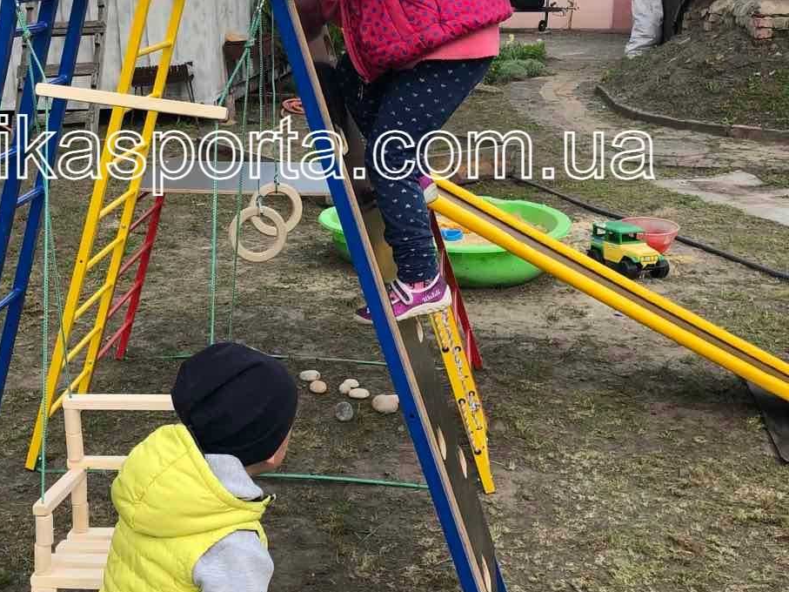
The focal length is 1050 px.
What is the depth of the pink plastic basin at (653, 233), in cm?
572.3
